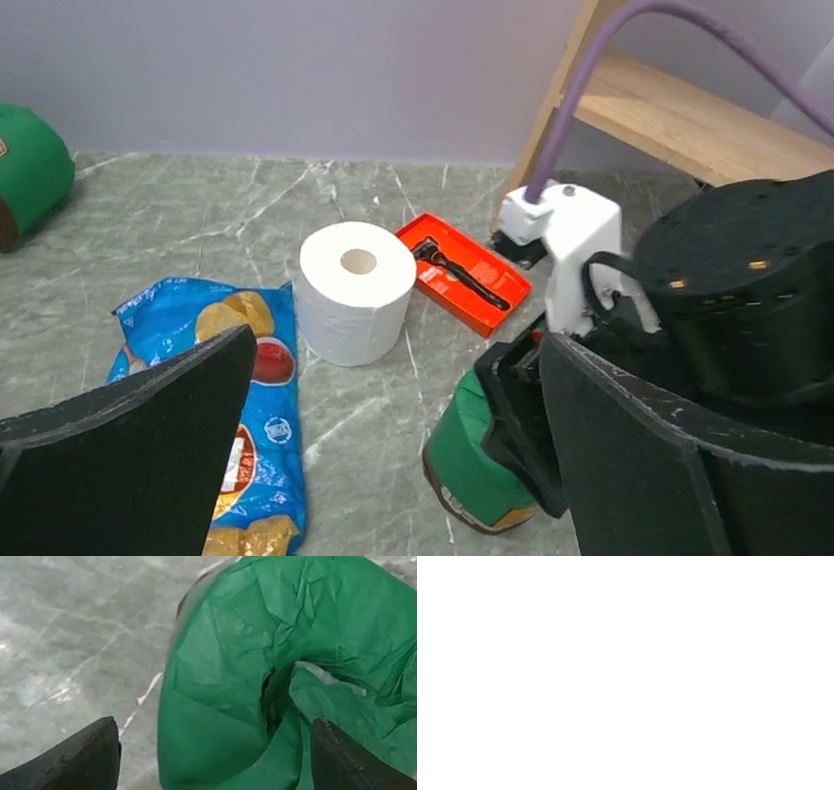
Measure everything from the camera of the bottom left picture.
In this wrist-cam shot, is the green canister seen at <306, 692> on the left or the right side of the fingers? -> To line up with the green canister seen at <306, 692>, the gripper must shift right.
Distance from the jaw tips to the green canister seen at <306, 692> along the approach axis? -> The approach depth from the fingertips to the green canister seen at <306, 692> is about 0.033 m.
